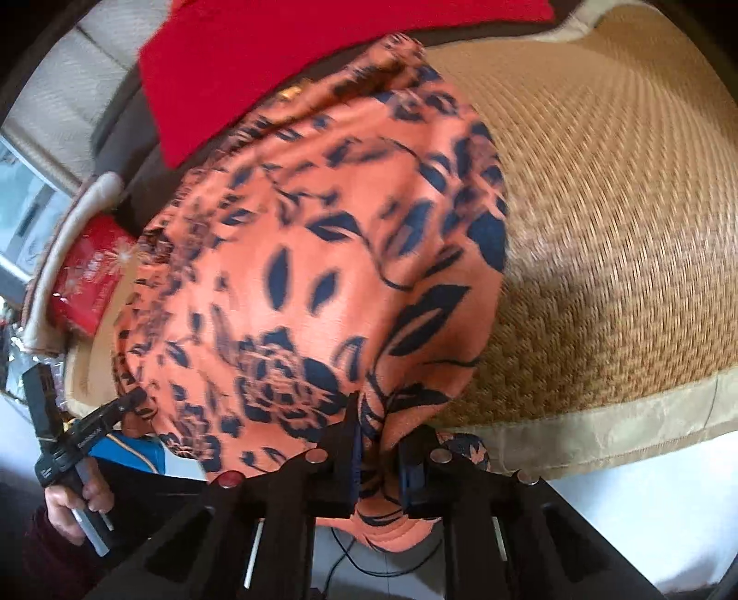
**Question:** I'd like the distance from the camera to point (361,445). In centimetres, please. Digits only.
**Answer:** 9.0

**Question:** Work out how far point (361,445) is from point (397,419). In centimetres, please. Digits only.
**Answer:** 1.5

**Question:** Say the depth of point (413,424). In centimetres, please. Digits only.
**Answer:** 8.9

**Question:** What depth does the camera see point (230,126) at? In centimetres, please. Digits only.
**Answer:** 41.2

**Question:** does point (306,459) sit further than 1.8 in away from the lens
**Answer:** Yes.

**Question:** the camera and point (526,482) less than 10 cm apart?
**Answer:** Yes.

